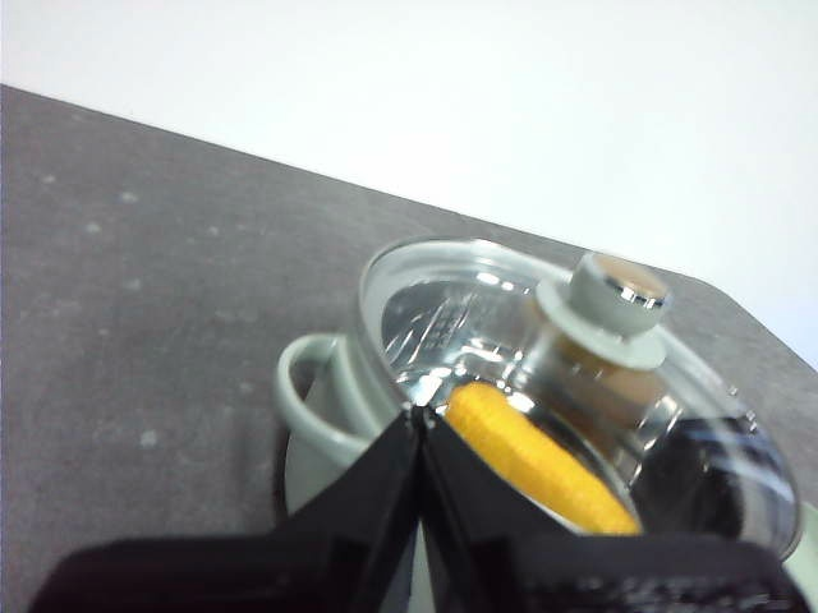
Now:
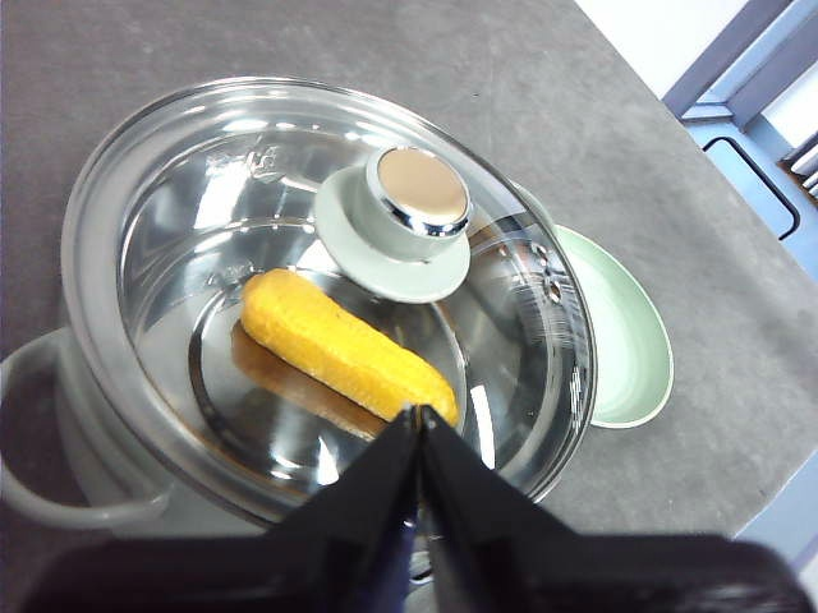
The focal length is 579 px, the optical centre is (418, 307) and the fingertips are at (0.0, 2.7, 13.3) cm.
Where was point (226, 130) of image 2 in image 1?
[469, 277]
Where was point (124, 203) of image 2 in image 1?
[393, 288]
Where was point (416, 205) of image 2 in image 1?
[624, 282]
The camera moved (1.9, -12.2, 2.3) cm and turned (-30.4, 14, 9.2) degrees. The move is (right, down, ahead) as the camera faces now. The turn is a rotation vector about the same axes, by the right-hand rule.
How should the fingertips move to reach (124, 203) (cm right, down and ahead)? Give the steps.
Match in image 1: (393, 288)
Lens distortion: small
Without the rotation = (393, 288) rotated by (30.4, -14, -9.2) degrees = (192, -50)
Disparity in y = -50 - 203 = -253 px
Pixels from centre = -50 - 307 = -357 px
Depth = (focal length · move down - pixels from centre · move ahead) / disparity = (579 · (-12.2) - (-357) · 2.3) / (-253) = (-7063.8 - (-821.1)) / (-253) = -6242.7 / (-253) = 24.7 cm
Right of the camera = (x - centre x) · depth / focal length = (124 - 418) · 24.7 / 579 = -12.5 cm
Down from the camera = (y - centre y) · depth / focal length = (203 - 307) · 24.7 / 579 = -4.4 cm
From the fingertips = (right, down, depth) - fingertips = (-12.5, -4.4, 24.7) - (0.0, 2.7, 13.3) = (-12.5, -7.1, 11.4) cm
If I closed now, would that point be between the fingertips? no
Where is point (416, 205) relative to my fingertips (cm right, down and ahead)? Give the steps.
Match in image 1: (624, 282)
Lens distortion: small
Without the rotation = (624, 282) rotated by (30.4, -14, -9.2) degrees = (462, -83)
Disparity in y = -83 - 205 = -288 px
Pixels from centre = -83 - 307 = -390 px
Depth = (focal length · move down - pixels from centre · move ahead) / disparity = (579 · (-12.2) - (-390) · 2.3) / (-288) = (-7063.8 - (-897)) / (-288) = -6166.8 / (-288) = 21.4 cm
Right of the camera = (x - centre x) · depth / focal length = (416 - 418) · 21.4 / 579 = -0.1 cm
Down from the camera = (y - centre y) · depth / focal length = (205 - 307) · 21.4 / 579 = -3.8 cm
From the fingertips = (right, down, depth) - fingertips = (-0.1, -3.8, 21.4) - (0.0, 2.7, 13.3) = (-0.1, -6.5, 8.1) cm
If I closed now, would that point be between the fingertips? no
